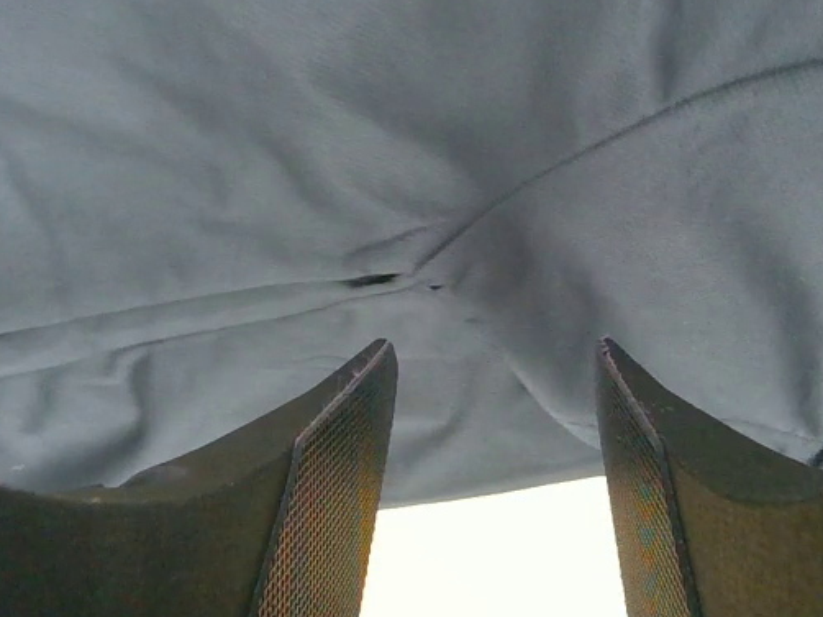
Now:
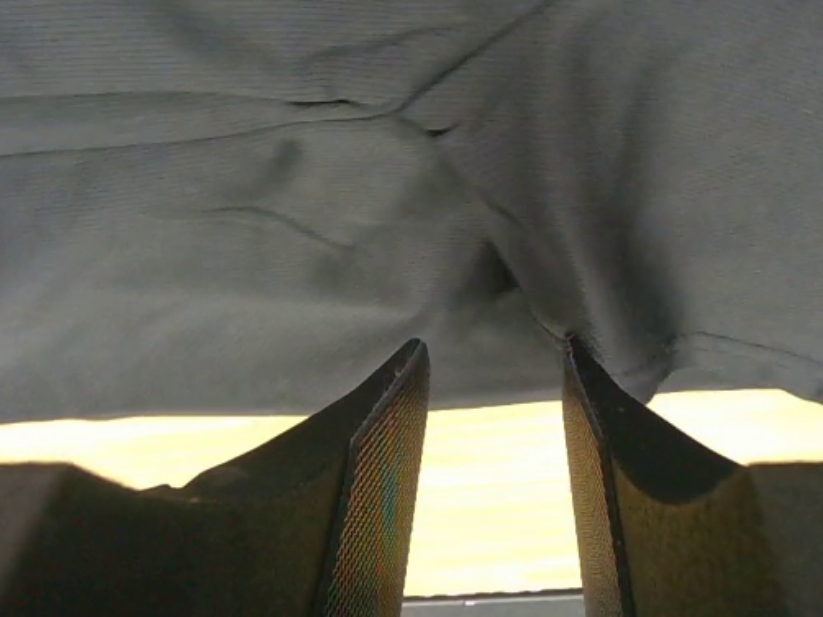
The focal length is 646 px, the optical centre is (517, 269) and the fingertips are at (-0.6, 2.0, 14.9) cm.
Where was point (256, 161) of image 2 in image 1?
[328, 325]
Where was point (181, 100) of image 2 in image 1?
[270, 291]
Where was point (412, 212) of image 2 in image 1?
[435, 347]
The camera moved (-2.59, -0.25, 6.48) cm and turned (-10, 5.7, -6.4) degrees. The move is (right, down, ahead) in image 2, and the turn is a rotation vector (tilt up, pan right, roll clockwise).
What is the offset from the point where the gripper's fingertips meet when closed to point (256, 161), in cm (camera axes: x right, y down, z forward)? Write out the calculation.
Match in image 1: (328, 325)
Lens distortion: small
Corrected for the turn = (328, 325) rotated by (10, -5.7, 6.4) degrees = (256, 186)
Disparity in y = 186 - 161 = 25 px
Pixels from centre = 186 - 269 = -83 px
Depth = (focal length * move down - pixels from centre * move ahead) / disparity = (646 * (-0.25) - (-83) * 6.48) / 25 = (-161.5 - (-537.84)) / 25 = 376.34 / 25 = 15.1 cm
Right of the camera = (x - centre x) * depth / focal length = (256 - 517) * 15.1 / 646 = -6.1 cm
Down from the camera = (y - centre y) * depth / focal length = (161 - 269) * 15.1 / 646 = -2.5 cm
From the fingertips = (right, down, depth) - fingertips = (-6.1, -2.5, 15.1) - (-0.6, 2.0, 14.9) = (-5.5, -4.5, 0.2) cm
Would closing now pinch that exact spot? no
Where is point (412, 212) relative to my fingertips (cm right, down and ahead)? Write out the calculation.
Match in image 1: (435, 347)
Lens distortion: small
Corrected for the turn = (435, 347) rotated by (10, -5.7, 6.4) degrees = (367, 221)
Disparity in x = 367 - 412 = -45 px
Pixels from centre = 367 - 517 = -150 px
Depth = (focal length * move right - pixels from centre * move ahead) / disparity = (646 * (-2.59) - (-150) * 6.48) / (-45) = (-1673.14 - (-972)) / (-45) = -701.14 / (-45) = 15.6 cm
Right of the camera = (x - centre x) * depth / focal length = (412 - 517) * 15.6 / 646 = -2.5 cm
Down from the camera = (y - centre y) * depth / focal length = (212 - 269) * 15.6 / 646 = -1.4 cm
From the fingertips = (right, down, depth) - fingertips = (-2.5, -1.4, 15.6) - (-0.6, 2.0, 14.9) = (-1.9, -3.4, 0.7) cm
Would closing now pinch that exact spot? no
